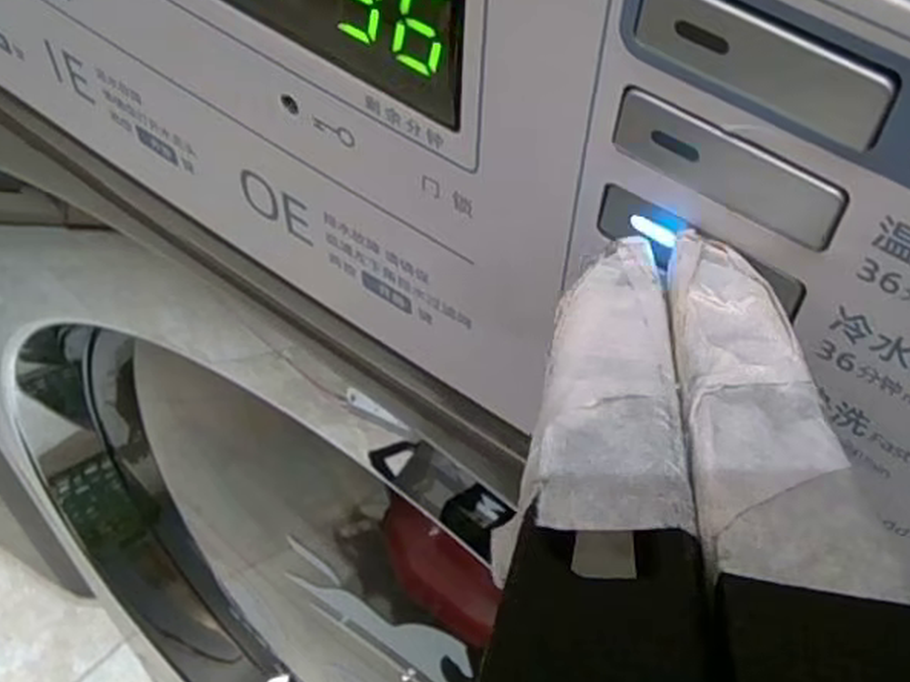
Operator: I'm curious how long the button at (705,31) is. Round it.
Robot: Looks like 1 in.
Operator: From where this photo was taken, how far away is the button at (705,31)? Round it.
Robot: Roughly 4 in from the viewpoint.
